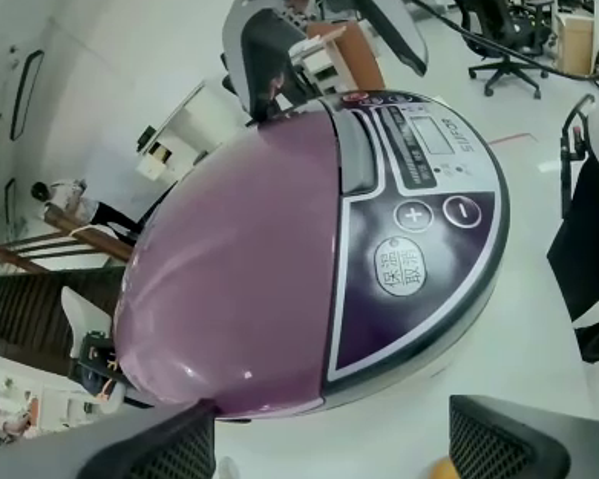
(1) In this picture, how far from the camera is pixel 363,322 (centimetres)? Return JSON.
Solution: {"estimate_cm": 7.1}
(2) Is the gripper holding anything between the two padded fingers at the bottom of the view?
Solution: No, there is nothing held between the two padded fingers.
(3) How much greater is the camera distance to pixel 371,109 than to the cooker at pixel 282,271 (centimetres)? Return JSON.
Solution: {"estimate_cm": 4.2}
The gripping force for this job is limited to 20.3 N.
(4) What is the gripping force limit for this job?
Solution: 20.3 N
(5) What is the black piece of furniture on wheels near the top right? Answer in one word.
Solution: Chair
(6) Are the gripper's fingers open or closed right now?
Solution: The gripper is open, with its fingers spread wide apart.
